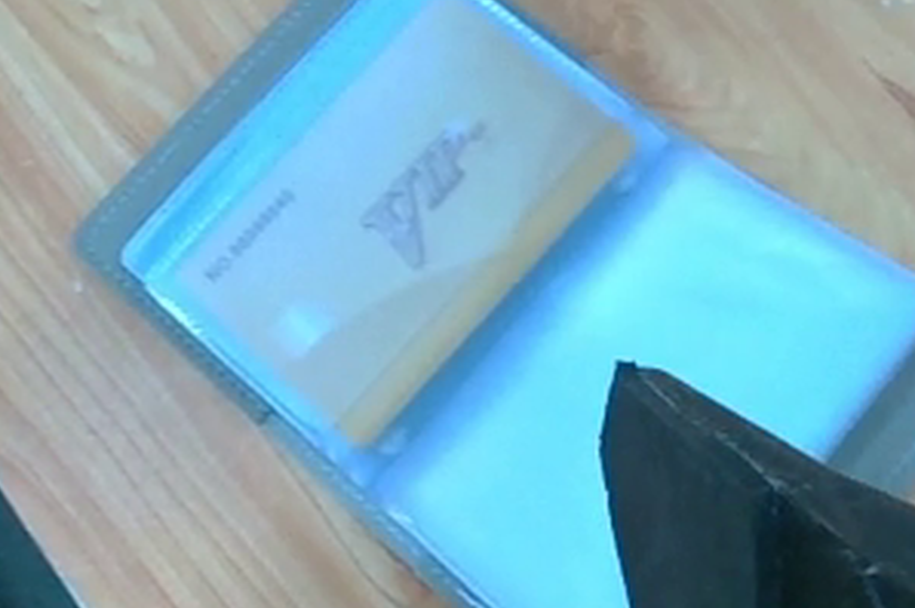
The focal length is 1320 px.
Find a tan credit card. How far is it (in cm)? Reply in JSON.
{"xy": [455, 158], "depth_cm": 27.3}
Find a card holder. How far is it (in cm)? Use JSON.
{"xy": [419, 231], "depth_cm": 27.0}
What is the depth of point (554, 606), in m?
0.234
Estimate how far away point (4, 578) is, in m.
0.289
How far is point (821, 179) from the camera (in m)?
0.272
